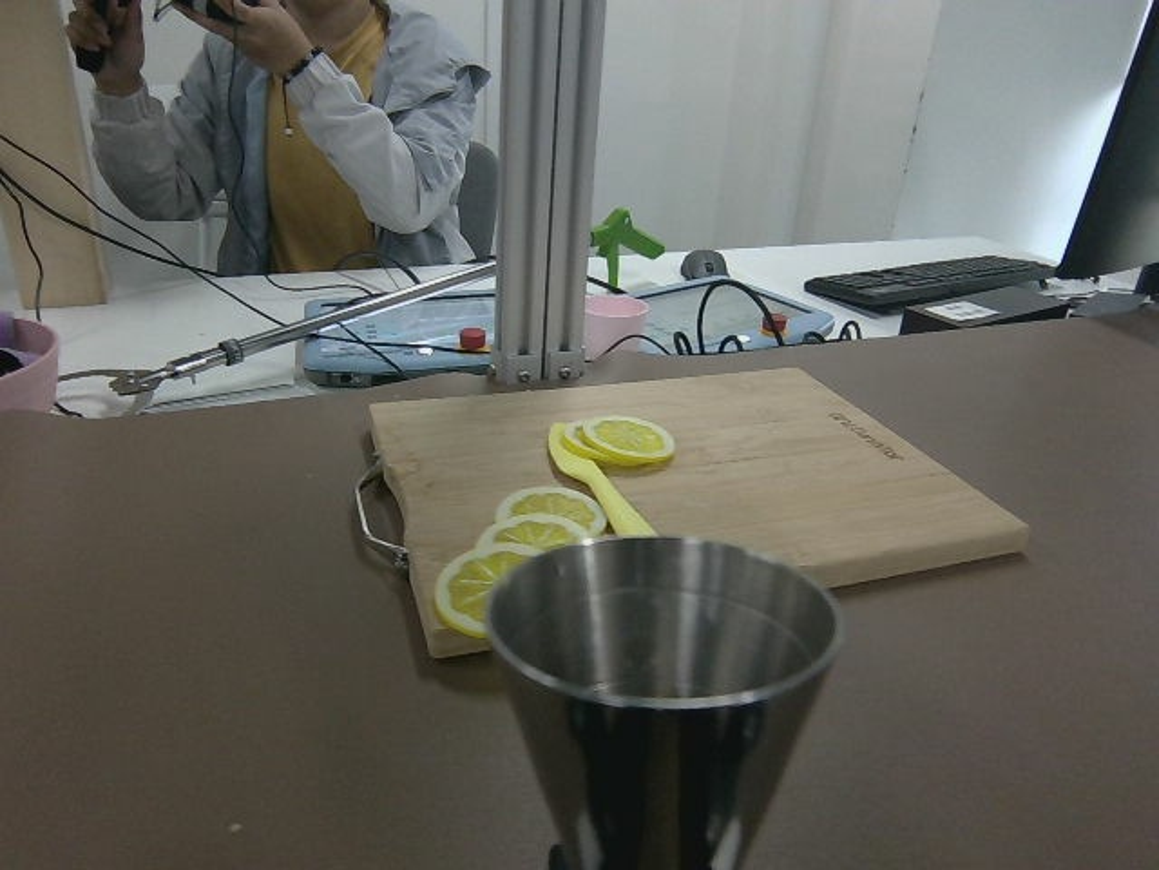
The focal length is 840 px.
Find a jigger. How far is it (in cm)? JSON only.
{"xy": [665, 662], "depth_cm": 13.3}
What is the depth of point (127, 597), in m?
0.393
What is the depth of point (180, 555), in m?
0.425
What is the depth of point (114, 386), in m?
0.789
